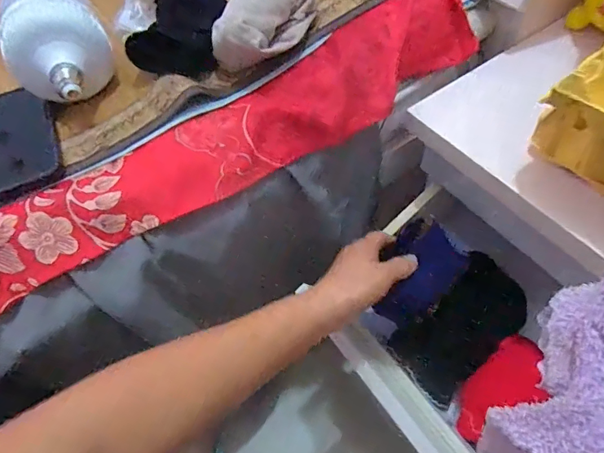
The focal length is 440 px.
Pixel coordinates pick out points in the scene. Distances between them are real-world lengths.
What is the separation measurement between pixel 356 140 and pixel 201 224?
18.2 cm

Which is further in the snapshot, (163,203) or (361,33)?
(361,33)

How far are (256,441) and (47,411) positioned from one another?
1.744ft

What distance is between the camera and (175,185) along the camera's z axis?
395 mm

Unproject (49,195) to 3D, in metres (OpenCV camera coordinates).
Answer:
(-0.213, -0.026, 0.379)

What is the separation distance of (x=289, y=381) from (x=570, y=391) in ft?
1.993

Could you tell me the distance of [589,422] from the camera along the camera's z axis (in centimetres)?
19.3

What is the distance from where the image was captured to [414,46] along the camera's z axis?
461mm

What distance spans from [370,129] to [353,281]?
6.71 inches

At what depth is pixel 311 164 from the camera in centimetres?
44.1

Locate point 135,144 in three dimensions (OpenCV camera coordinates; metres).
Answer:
(-0.153, -0.076, 0.412)

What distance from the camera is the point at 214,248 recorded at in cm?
42.0

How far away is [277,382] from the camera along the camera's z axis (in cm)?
76.2

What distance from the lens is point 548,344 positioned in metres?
0.226

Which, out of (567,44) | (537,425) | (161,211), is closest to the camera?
(537,425)

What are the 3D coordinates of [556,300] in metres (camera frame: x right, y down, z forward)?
(0.136, 0.040, 0.232)

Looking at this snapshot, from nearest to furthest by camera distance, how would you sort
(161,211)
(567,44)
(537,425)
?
(537,425), (161,211), (567,44)

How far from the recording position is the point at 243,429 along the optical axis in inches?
28.76

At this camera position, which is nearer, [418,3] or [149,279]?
[149,279]

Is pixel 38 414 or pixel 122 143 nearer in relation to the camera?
pixel 38 414

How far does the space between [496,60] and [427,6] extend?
0.325 feet

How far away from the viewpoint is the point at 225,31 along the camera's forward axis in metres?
0.416

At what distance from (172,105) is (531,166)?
1.121ft
